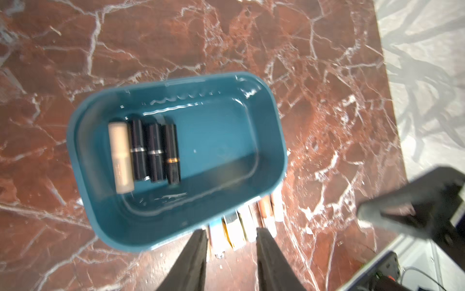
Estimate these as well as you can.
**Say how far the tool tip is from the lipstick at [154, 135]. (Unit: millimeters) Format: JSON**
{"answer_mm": 175}

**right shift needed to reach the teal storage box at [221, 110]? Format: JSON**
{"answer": false}

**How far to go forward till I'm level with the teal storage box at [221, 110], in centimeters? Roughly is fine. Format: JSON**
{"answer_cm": 21}

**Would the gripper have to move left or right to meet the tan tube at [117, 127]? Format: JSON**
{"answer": "left"}

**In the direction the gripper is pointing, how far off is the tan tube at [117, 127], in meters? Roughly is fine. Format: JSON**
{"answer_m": 0.13}

